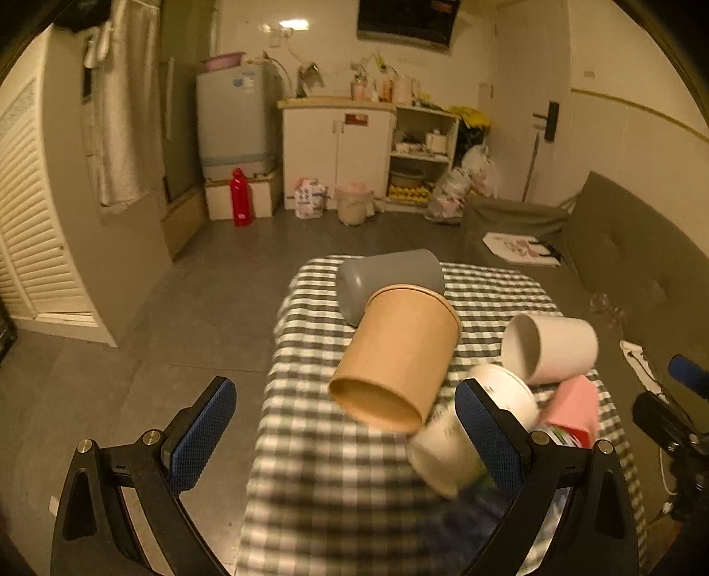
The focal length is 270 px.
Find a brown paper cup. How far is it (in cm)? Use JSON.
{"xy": [392, 368], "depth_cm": 15.9}
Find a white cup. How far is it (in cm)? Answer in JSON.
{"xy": [543, 348], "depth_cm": 18.5}
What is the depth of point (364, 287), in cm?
24.7
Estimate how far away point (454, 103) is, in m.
1.604
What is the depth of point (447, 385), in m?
0.229
